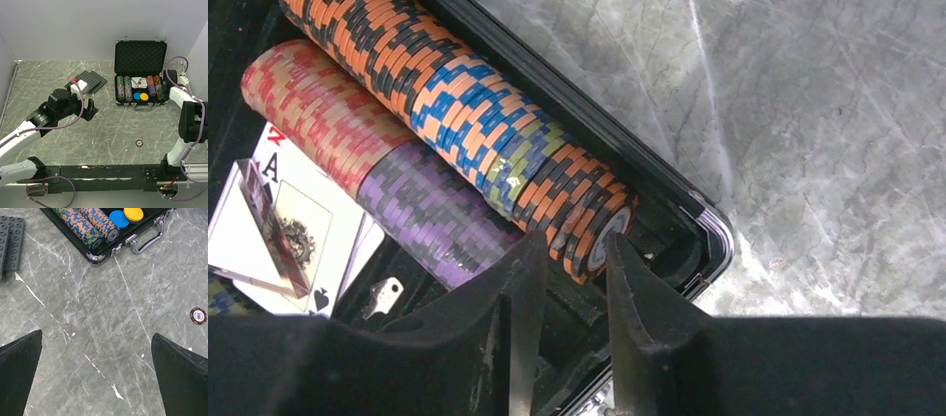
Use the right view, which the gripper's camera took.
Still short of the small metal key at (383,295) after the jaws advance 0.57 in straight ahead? yep
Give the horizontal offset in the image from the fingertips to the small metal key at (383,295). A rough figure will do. About 0.10 m to the left.
